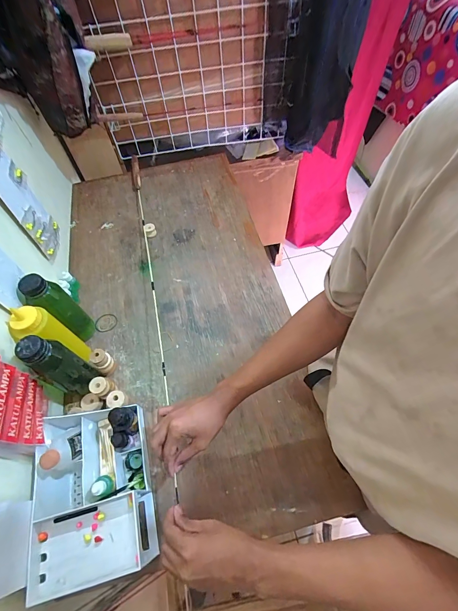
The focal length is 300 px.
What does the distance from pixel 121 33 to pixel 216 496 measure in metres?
1.013

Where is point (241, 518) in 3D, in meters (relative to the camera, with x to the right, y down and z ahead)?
(0.020, 0.341, 0.483)

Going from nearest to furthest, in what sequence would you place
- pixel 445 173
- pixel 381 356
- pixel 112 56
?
pixel 445 173 → pixel 381 356 → pixel 112 56

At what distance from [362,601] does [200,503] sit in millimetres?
266

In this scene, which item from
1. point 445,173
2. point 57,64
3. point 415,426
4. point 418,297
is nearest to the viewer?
point 445,173

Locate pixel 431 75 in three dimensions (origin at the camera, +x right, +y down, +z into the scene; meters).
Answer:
(0.911, -1.035, 1.357)

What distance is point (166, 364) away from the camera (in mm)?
619

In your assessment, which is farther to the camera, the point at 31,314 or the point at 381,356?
the point at 31,314

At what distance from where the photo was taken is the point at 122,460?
524 millimetres

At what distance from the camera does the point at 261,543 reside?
0.359 metres

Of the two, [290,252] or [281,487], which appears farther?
[290,252]

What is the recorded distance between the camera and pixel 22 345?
1.475 ft

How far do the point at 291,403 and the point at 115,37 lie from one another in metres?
0.918

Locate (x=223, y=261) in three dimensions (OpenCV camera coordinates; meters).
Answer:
(-0.014, -0.110, 0.755)

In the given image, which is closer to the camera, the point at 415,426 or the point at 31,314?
the point at 415,426

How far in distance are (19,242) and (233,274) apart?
45.4 centimetres

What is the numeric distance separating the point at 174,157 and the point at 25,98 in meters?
0.436

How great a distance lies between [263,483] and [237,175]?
987mm

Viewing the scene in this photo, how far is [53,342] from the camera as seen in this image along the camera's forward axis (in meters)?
0.492

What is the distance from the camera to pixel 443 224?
224 millimetres

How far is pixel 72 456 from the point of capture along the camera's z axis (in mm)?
468

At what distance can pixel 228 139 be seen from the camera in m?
1.157

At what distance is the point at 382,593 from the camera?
28.8cm
